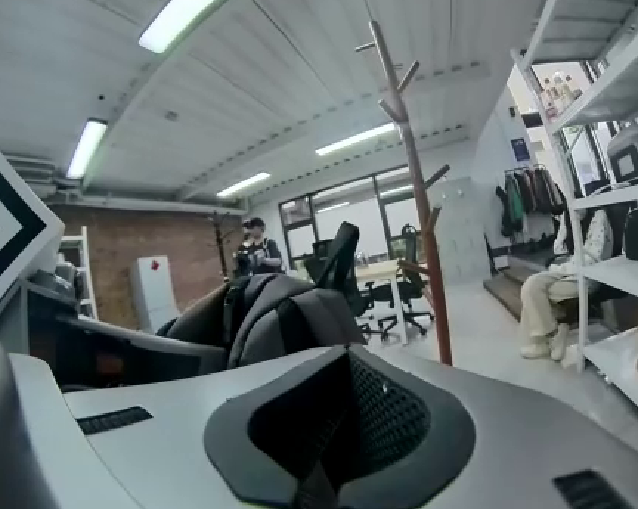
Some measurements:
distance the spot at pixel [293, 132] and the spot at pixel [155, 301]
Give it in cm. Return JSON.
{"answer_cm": 330.3}

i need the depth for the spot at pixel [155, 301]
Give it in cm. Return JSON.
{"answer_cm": 318.6}

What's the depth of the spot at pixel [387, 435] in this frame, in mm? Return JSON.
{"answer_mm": 72}

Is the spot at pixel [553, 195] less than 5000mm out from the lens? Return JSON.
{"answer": true}

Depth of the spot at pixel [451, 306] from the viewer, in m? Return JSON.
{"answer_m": 2.442}

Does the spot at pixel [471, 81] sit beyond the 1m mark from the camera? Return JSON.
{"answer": true}

